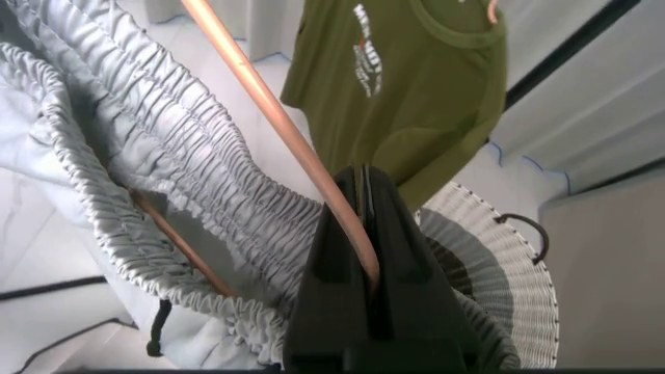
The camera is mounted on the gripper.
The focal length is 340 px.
[request] What is the depth value of the point at x=263, y=131? Round it.
[reply] about 1.3 meters
[request] Is the point at x=277, y=31 nearer to the camera than the point at x=543, y=32, or the other way round?
[reply] the point at x=543, y=32
[request] From the viewpoint of this shot, is the point at x=503, y=152 under 0.9 meters away? Yes or no?
[reply] no
[request] how far away is the point at x=640, y=297 from the camera in this shot
Round it.
[reply] about 1.0 meters
[request] Distance of the point at x=263, y=131 relative to the point at x=503, y=152? Round it.
[reply] about 1.1 meters
